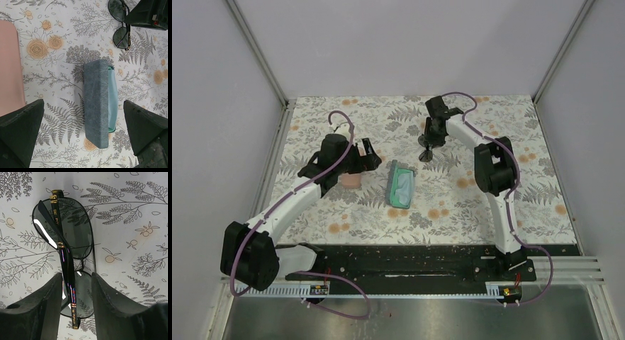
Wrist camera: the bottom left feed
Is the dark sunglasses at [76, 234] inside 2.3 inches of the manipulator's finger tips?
Yes

